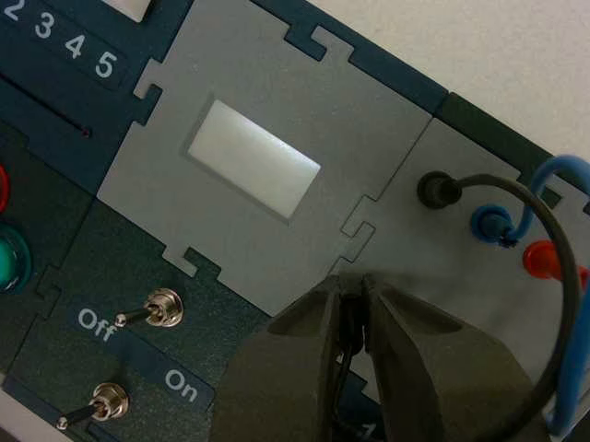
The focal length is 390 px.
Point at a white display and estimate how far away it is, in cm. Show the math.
Location: (255, 159)
Edge pixels: (200, 126), (304, 193)
Size in pixels = sqrt((304 - 200)**2 + (193 - 126)**2) = 124 px
Physical size ~ 4.9 cm
Distance = focal length * physical size / size in pixels = 390 * 4.9 / 124 = 15.4 cm
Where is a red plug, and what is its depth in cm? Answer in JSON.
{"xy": [543, 261], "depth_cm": 13.8}
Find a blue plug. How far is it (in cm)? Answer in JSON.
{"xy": [490, 224], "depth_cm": 14.0}
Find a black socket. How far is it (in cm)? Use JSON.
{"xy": [437, 191], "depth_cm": 13.9}
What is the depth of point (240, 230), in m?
0.156
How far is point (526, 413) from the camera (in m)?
0.068
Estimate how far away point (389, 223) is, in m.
0.147
